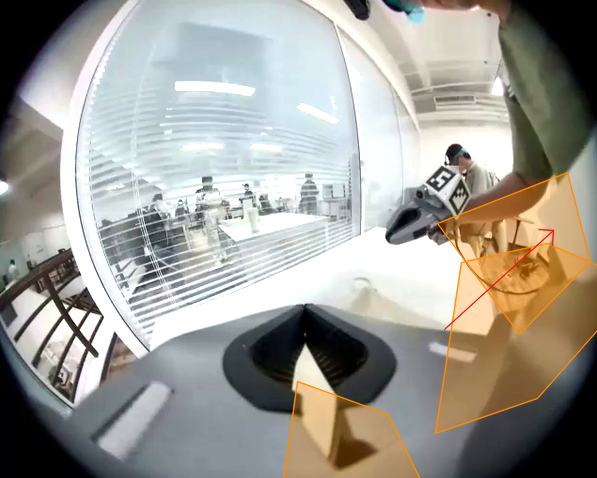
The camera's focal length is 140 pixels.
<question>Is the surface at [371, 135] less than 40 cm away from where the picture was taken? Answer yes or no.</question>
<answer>No</answer>
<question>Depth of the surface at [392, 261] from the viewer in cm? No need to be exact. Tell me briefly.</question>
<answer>Close to 45 cm.</answer>
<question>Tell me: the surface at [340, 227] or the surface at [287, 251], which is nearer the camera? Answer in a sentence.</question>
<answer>The nearer one is the surface at [287, 251].</answer>
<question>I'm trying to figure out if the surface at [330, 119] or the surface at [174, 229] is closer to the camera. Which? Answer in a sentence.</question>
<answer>The surface at [174, 229] sits closer.</answer>
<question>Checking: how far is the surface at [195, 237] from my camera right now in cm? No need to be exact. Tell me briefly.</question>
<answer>Around 31 cm.</answer>
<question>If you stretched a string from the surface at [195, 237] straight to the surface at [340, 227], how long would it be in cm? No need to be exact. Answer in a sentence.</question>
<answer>My estimate is 58 cm.</answer>
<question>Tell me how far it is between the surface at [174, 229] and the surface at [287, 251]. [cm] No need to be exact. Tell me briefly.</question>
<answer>Straight line: 33 cm.</answer>
